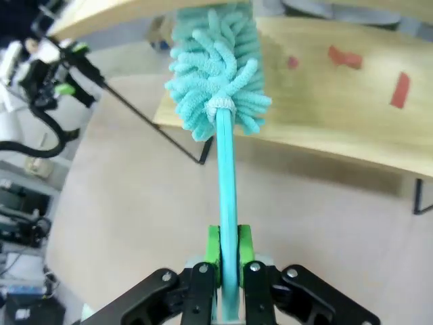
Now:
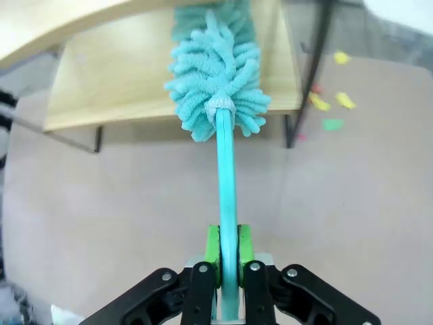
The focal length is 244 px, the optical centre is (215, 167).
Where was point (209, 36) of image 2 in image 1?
moved
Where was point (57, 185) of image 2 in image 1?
[139, 186]
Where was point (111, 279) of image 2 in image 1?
hidden
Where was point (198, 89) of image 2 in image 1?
moved
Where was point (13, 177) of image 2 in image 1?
[86, 160]
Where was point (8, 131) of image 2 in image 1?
[87, 108]
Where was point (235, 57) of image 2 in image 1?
moved
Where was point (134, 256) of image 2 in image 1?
hidden
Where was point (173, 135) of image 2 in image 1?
[298, 168]
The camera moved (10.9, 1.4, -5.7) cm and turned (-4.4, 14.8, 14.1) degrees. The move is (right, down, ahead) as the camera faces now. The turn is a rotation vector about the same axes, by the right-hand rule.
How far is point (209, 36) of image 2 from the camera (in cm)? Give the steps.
Same point in image 1: it moved, so can't triangulate
Estimated depth ≈ 13.5 cm
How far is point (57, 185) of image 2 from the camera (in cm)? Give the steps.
Same point in image 1: (139, 186)
Lens distortion: too large to triangulate
Estimated depth ≈ 50.3 cm
